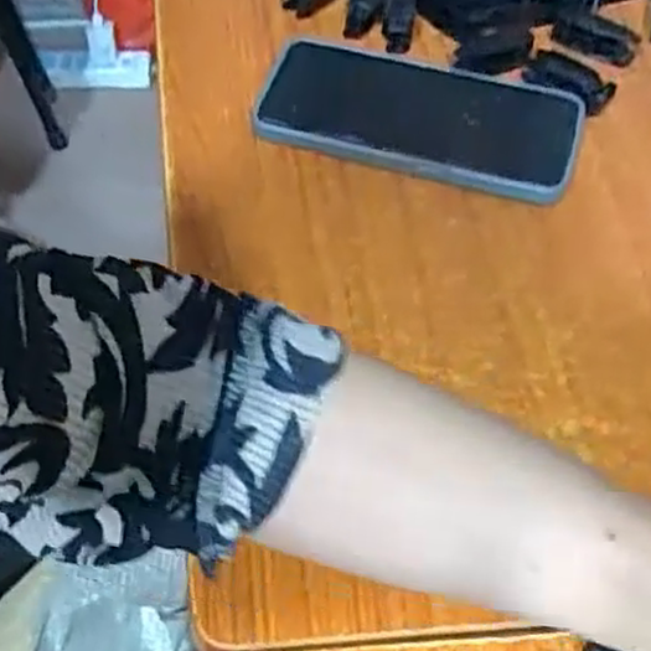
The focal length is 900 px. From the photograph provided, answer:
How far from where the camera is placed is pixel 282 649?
324mm

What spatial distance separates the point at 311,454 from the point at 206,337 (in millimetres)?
48

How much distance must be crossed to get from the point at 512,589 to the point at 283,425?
91mm

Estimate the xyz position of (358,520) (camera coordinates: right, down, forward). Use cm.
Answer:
(1.0, 6.2, 28.2)

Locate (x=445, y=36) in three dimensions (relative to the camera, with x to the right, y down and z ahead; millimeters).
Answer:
(67, -162, 558)

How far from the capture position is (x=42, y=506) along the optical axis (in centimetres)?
27.6

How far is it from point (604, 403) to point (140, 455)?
21.9 centimetres

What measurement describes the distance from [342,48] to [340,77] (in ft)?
0.06

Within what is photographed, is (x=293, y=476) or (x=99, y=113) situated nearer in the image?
(x=293, y=476)

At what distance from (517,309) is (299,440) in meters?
0.18

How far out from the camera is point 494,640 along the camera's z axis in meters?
0.33

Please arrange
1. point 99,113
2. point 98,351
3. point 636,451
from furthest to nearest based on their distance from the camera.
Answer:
point 99,113
point 636,451
point 98,351

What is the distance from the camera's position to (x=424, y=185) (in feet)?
1.56

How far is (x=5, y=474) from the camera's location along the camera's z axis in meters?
0.25

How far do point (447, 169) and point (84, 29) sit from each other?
3.543 feet

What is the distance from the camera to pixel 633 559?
0.28 meters

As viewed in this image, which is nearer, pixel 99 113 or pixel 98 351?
pixel 98 351

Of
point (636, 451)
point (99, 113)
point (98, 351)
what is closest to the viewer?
point (98, 351)

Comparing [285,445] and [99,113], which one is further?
[99,113]

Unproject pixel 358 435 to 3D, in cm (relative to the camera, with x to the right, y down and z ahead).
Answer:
(1.0, 3.4, 27.5)

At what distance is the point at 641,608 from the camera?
27.7cm

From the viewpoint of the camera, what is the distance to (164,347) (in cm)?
26.7

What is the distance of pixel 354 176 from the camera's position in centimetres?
47.9
